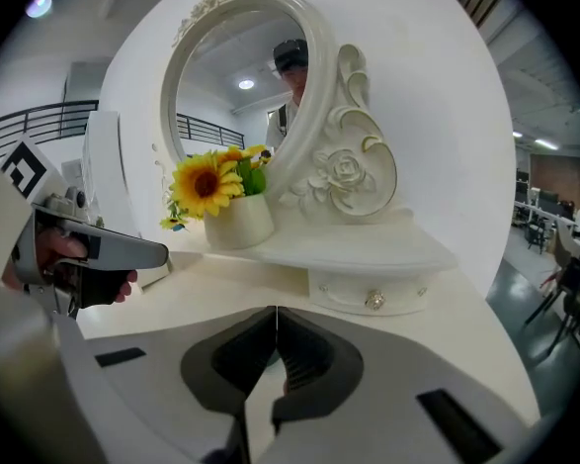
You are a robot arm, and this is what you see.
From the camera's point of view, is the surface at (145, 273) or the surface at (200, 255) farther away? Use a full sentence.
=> Comparing how far the surface at (200, 255) and the surface at (145, 273) are from the camera, the farther is the surface at (200, 255).
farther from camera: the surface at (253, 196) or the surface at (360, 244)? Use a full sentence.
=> Between the surface at (253, 196) and the surface at (360, 244), the object deeper in the scene is the surface at (253, 196).
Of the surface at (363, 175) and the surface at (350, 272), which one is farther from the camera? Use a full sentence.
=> Of the pair the surface at (350, 272) and the surface at (363, 175), the one farther out is the surface at (363, 175).
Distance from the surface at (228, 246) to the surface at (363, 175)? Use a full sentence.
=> The straight-line distance between the surface at (363, 175) and the surface at (228, 246) is 23.9cm.
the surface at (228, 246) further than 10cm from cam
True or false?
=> true
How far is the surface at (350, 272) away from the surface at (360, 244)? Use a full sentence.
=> Measured in 3D, the distance from the surface at (350, 272) to the surface at (360, 244) is 5.2cm.
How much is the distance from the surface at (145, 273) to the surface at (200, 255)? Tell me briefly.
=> Straight-line distance, the surface at (145, 273) to the surface at (200, 255): 17.2cm.
